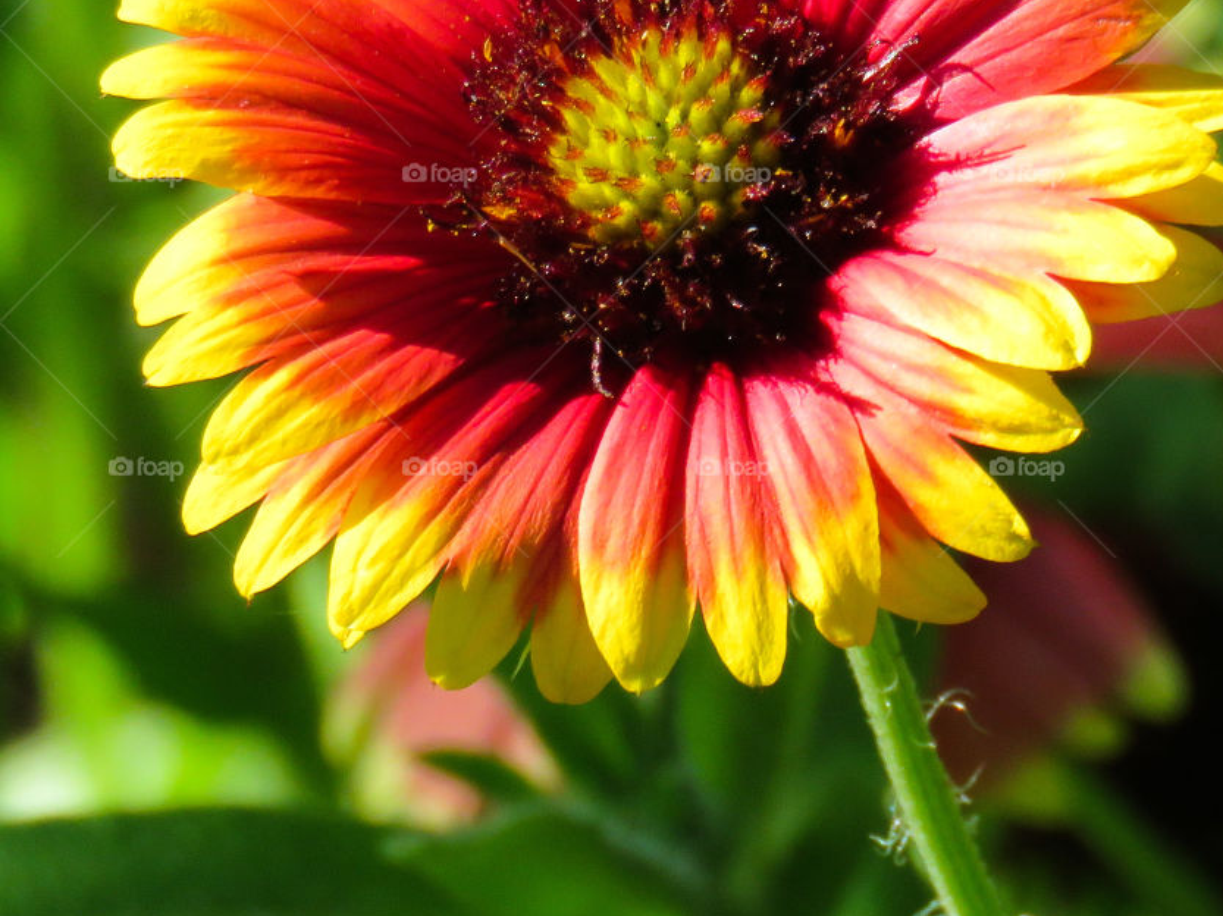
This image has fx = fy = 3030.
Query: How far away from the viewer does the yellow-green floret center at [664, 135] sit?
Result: 18.0 centimeters
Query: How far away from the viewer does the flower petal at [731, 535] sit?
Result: 15.5 centimeters
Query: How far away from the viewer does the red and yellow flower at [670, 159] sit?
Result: 17.9 centimeters
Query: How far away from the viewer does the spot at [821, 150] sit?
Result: 17.8 centimeters
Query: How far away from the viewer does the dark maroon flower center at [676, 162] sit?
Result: 17.9 centimeters
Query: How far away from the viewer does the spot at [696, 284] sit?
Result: 17.4 centimeters
